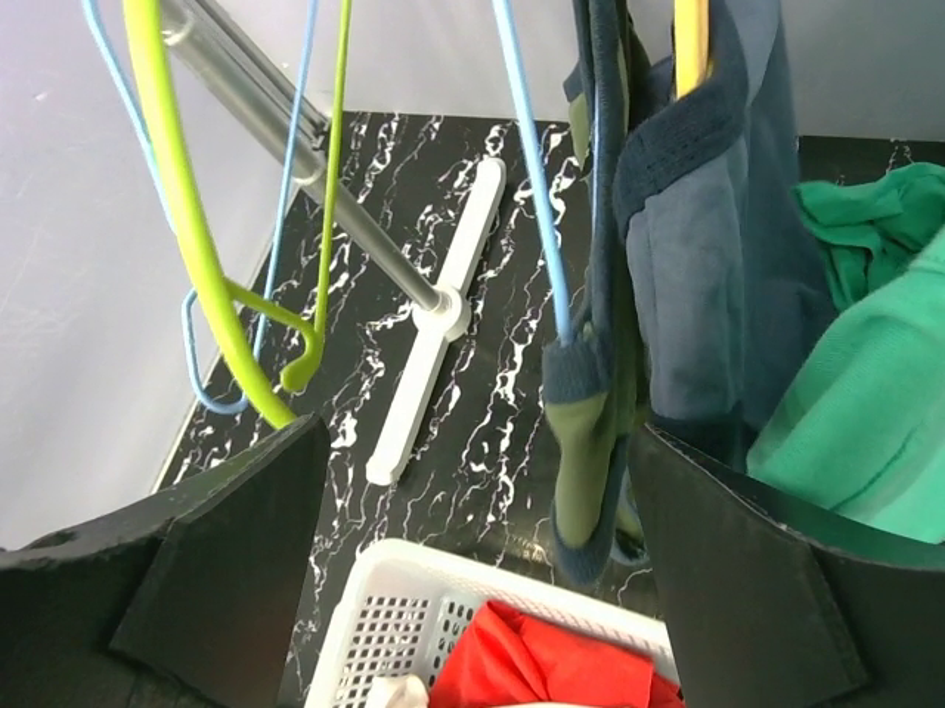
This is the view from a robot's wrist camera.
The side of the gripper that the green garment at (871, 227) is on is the right.
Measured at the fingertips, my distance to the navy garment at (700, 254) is 2.8 inches.
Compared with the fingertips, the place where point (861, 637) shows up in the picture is lower.
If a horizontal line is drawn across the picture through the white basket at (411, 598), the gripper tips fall above it.
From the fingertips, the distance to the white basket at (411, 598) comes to 15.5 inches.
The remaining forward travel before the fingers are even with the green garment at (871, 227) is 10.0 inches.
